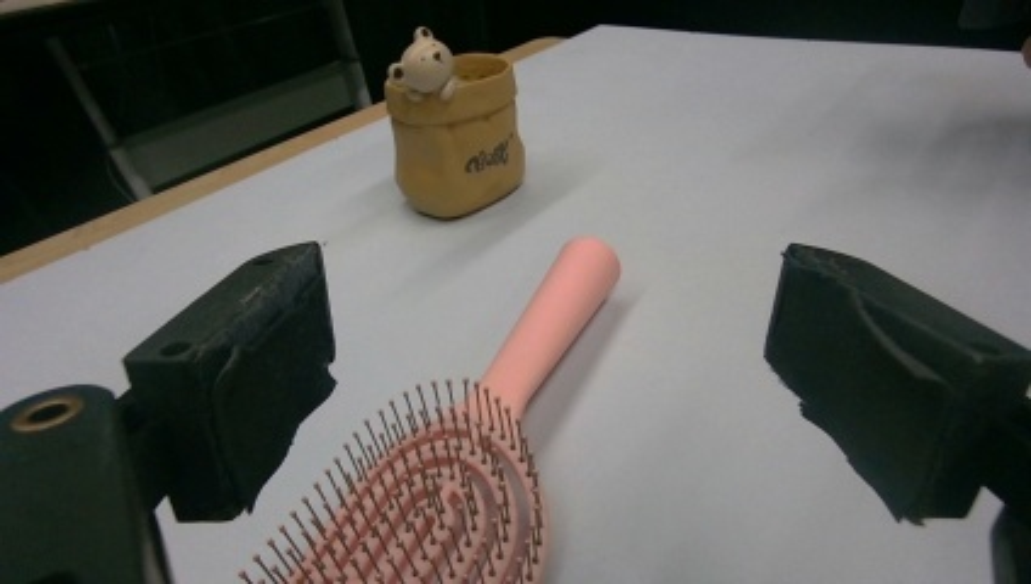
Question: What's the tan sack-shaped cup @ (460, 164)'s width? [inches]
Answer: 2.9in

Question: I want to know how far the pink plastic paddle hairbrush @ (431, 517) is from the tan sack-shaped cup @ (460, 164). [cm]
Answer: 20.4cm

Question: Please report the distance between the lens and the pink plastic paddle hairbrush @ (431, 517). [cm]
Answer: 15.7cm

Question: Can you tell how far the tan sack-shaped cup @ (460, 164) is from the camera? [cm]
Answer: 30.4cm

